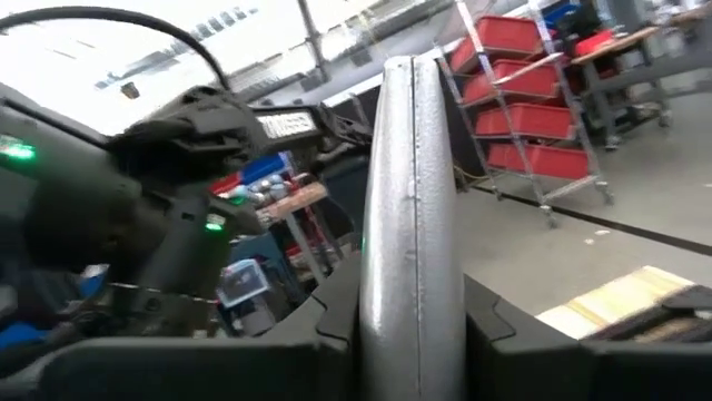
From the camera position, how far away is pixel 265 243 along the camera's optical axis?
222.0cm

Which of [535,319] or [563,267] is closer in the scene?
[535,319]

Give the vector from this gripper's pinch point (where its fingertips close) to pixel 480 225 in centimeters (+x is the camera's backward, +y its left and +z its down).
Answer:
(-311.4, -108.6, 18.5)

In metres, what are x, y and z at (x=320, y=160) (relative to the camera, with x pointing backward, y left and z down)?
(-0.423, 0.043, -0.049)

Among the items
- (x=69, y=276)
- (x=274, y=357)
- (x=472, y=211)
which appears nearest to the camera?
(x=274, y=357)

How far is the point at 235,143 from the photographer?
0.215m

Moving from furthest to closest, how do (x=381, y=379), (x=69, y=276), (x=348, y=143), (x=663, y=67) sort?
1. (x=663, y=67)
2. (x=348, y=143)
3. (x=69, y=276)
4. (x=381, y=379)

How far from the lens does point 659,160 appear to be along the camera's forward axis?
8.992 feet

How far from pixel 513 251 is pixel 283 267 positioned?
5.139 feet

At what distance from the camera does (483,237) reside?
2921 millimetres

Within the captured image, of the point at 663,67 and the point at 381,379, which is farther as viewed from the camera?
the point at 663,67

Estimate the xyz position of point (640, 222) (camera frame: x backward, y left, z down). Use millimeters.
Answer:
(-2095, -1660, 114)

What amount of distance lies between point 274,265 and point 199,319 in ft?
7.020

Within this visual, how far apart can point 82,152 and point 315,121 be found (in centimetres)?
24.1

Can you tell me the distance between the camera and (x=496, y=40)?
95.05 inches

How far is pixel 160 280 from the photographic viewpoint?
16.9 cm

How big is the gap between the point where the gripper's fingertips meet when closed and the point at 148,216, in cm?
12.0

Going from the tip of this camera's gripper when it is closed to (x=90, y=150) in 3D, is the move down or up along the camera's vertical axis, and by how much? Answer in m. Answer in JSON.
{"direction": "up", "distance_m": 0.040}

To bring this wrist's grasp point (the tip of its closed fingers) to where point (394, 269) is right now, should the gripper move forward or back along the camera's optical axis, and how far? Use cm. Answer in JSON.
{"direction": "back", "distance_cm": 4.3}

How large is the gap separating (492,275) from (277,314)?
4.774 ft

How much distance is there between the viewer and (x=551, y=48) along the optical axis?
237.5cm

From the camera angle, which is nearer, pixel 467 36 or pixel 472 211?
pixel 467 36

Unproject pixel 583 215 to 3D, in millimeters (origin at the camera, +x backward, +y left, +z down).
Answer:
(-2507, -1584, 89)

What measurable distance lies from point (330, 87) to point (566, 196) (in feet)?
9.737

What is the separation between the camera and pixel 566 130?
251.1 cm

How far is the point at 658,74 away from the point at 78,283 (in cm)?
364.4

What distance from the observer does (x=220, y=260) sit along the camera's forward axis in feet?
0.644
